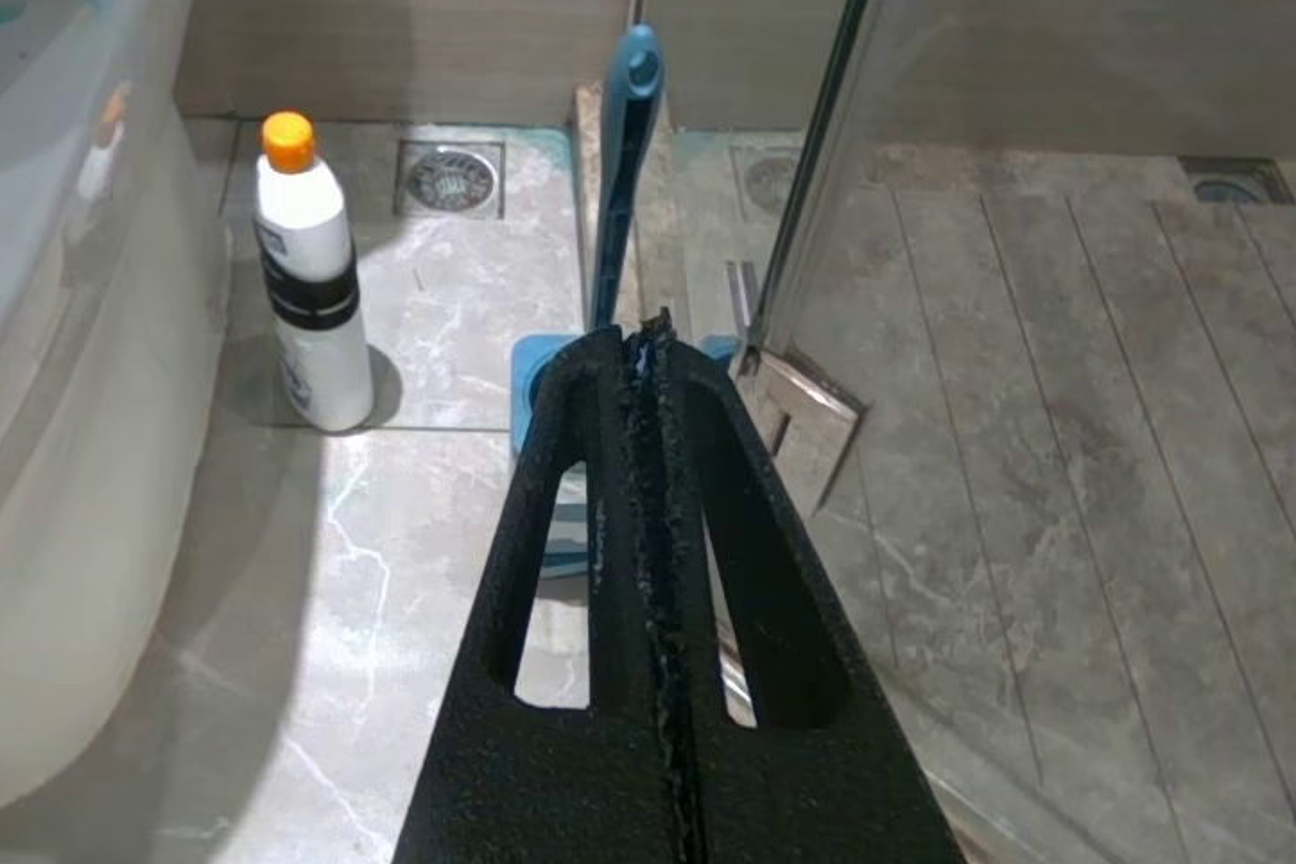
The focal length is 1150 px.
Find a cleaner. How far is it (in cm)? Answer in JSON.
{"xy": [311, 282], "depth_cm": 76.8}
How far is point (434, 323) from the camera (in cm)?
96.5
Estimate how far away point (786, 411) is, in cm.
56.5
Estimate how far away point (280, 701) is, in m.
0.771
